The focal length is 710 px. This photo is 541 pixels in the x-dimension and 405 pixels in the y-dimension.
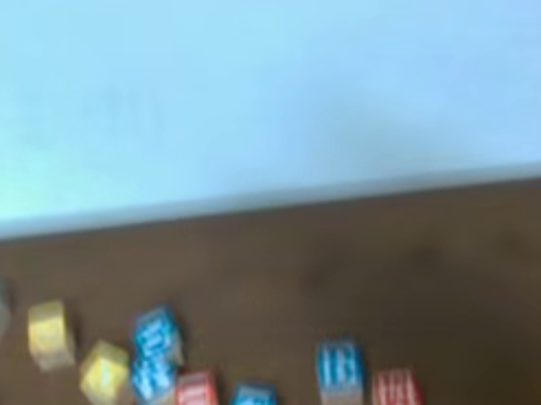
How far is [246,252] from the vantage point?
646mm

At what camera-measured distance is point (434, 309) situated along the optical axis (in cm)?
58.6

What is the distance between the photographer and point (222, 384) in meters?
0.56

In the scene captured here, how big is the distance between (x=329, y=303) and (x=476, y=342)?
121 millimetres

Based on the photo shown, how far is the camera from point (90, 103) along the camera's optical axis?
1.913 feet

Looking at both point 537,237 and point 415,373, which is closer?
point 415,373

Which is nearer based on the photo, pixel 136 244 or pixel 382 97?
pixel 382 97

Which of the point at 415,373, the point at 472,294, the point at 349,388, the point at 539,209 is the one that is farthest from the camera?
the point at 539,209

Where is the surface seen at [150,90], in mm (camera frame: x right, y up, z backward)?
(-97, 89, -578)

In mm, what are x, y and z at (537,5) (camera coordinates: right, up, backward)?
(196, 144, -546)

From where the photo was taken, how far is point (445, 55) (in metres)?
0.57

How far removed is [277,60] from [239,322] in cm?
21.6

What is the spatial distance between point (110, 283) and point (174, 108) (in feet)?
0.56

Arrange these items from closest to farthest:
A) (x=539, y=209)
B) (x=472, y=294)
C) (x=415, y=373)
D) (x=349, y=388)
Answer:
(x=349, y=388) < (x=415, y=373) < (x=472, y=294) < (x=539, y=209)

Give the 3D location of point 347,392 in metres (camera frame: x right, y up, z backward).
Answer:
(0.056, -0.140, -0.514)

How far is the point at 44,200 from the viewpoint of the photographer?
2.171 feet

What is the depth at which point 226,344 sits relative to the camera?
22.91 inches

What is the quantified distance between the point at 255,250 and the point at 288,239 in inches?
1.25

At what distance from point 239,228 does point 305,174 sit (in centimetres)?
7.9

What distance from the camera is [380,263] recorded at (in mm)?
622

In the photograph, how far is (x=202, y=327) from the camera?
59.6cm

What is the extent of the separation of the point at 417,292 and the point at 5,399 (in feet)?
1.16

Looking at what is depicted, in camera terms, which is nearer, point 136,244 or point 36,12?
point 36,12
